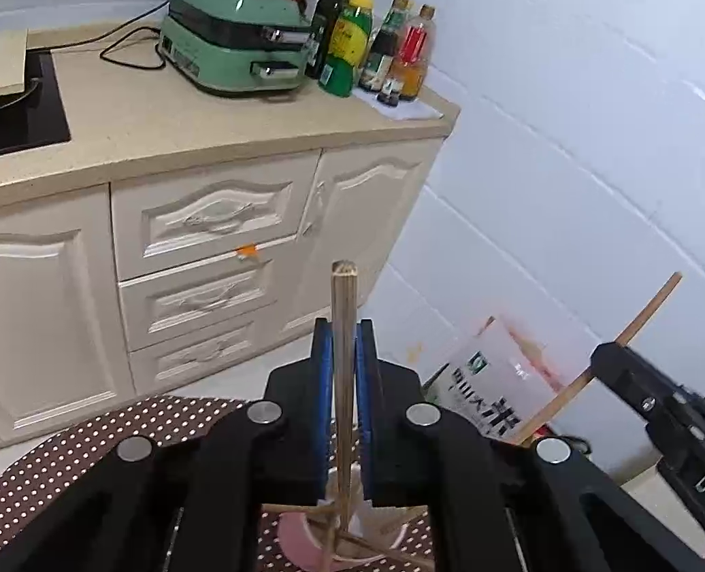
The depth at the surface at <460, 215> is 106 centimeters.
In this image, the depth of the chopstick @ <343, 326> is roughly 11 centimeters.
The distance from the camera to the rice bag @ <484, 387> is 95 centimeters.
Relative to the camera, the surface at <498, 254> sits at a depth of 101 centimeters.
With the surface at <45, 493> set to zero depth, the surface at <401, 301> sits at 105 centimeters.
Along the camera's viewing axis, the surface at <505, 79> is 84 centimeters out.
Along the camera's viewing axis, the surface at <456, 452> is 7 centimeters out.
